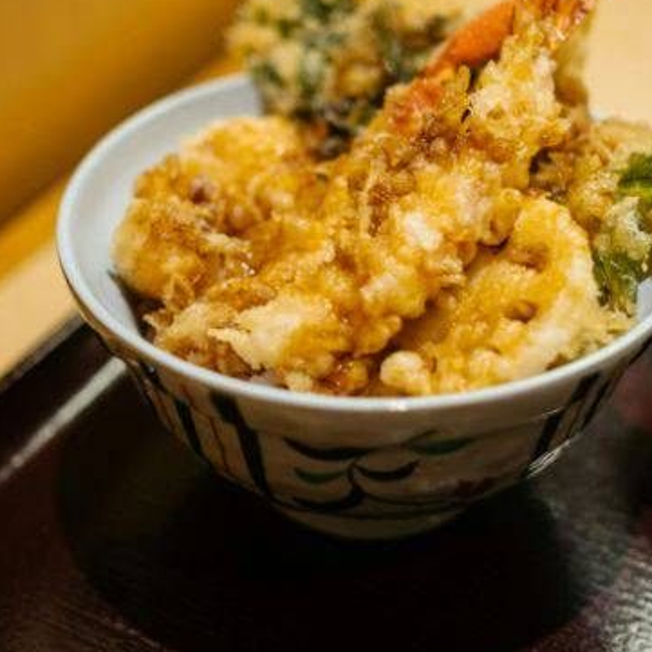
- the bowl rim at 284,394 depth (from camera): 373 millimeters
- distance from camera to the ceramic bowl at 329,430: 376 millimeters
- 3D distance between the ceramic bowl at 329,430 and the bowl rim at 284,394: 13 millimeters
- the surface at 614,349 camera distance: 389 millimeters
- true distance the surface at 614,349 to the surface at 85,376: 179 millimeters
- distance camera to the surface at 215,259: 433 millimeters
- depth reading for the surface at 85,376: 490 millimeters
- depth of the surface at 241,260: 434 millimeters
